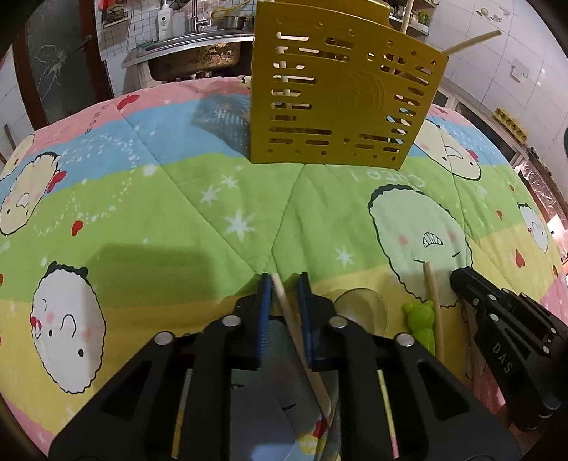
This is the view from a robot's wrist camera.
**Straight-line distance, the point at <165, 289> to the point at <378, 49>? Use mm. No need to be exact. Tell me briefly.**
Roughly 203 millimeters.

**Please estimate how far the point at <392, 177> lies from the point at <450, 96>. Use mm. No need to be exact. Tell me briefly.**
About 1281 millimeters apart.

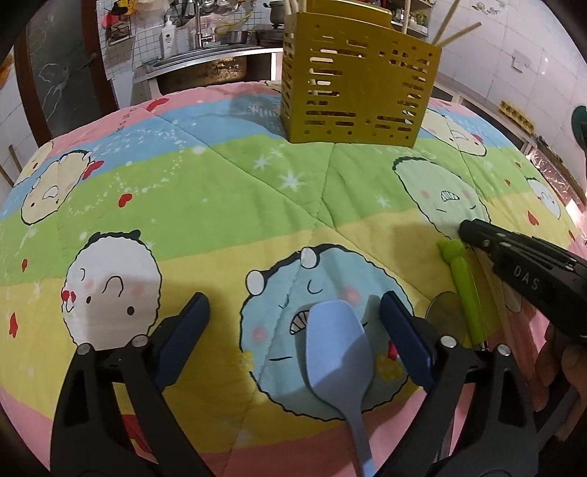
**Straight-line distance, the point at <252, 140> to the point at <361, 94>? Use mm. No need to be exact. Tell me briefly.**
Roughly 113 millimeters.

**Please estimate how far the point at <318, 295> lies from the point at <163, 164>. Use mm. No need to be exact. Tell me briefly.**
About 173 millimeters apart.

